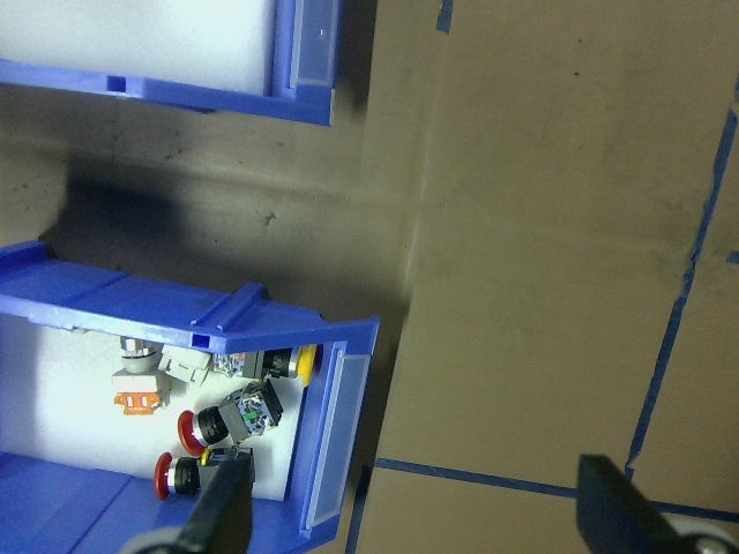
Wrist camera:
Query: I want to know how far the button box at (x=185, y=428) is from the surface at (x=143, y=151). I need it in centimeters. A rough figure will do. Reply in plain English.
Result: Measured point to point, the button box at (x=185, y=428) and the surface at (x=143, y=151) are 23 cm apart.
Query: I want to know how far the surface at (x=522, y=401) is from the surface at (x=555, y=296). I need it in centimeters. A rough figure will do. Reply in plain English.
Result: Measured point to point, the surface at (x=522, y=401) and the surface at (x=555, y=296) are 10 cm apart.
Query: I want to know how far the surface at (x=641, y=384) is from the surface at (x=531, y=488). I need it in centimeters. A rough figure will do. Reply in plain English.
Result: Measured point to point, the surface at (x=641, y=384) and the surface at (x=531, y=488) are 14 cm apart.
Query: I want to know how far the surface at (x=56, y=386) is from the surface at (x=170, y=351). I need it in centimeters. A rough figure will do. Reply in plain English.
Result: Measured point to point, the surface at (x=56, y=386) and the surface at (x=170, y=351) are 12 cm apart.
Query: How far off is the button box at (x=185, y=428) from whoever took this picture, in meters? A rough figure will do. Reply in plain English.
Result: The button box at (x=185, y=428) lies at roughly 0.44 m from the camera.
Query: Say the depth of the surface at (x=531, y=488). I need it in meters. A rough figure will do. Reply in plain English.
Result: The distance from the camera to the surface at (x=531, y=488) is 0.49 m.
